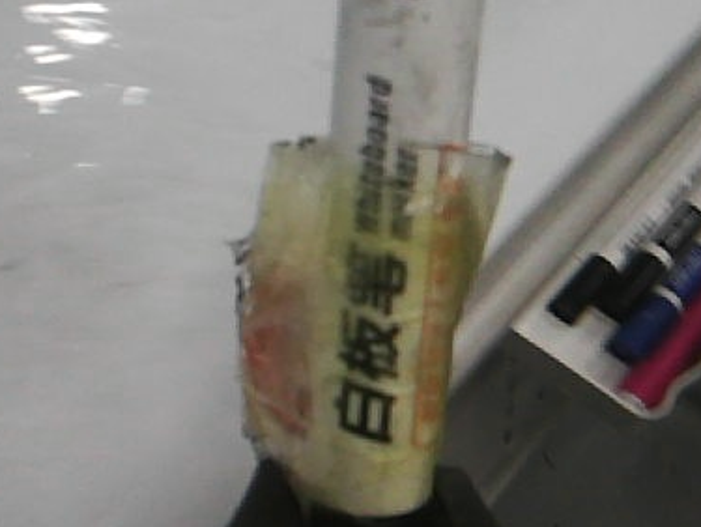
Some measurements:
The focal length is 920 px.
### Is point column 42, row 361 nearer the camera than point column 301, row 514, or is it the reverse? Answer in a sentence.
That would be point column 301, row 514.

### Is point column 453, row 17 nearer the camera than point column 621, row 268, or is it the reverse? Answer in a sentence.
That would be point column 453, row 17.

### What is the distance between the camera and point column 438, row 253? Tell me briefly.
89 millimetres, roughly.

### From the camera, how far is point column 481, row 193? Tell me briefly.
About 90 millimetres.

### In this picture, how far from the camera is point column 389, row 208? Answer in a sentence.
It's about 88 millimetres away.

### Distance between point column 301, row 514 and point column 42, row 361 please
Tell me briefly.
Estimated: 115 millimetres.

